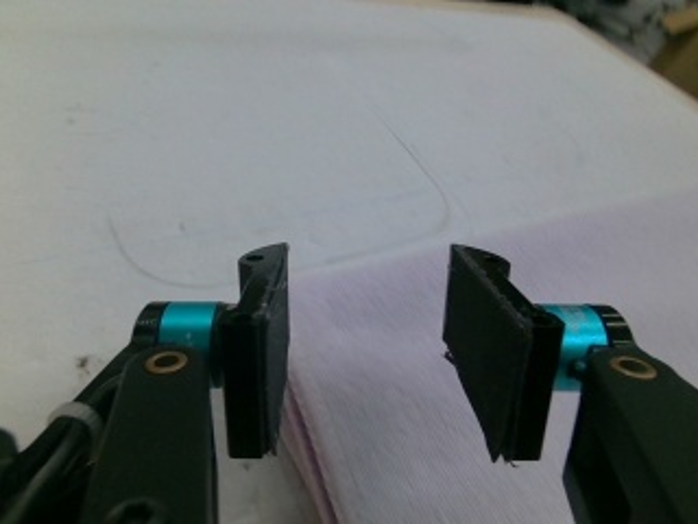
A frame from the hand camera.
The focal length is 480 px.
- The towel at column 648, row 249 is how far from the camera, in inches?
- Approx. 9.8 inches.
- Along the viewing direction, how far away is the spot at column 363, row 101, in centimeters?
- Approx. 26.4 centimeters.
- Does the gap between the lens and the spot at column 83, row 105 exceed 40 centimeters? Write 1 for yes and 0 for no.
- 0
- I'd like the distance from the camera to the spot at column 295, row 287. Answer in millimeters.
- Approx. 165 millimeters.
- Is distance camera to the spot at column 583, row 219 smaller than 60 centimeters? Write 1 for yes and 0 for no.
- 1
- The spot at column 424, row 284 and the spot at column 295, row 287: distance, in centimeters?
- Approx. 5.1 centimeters.
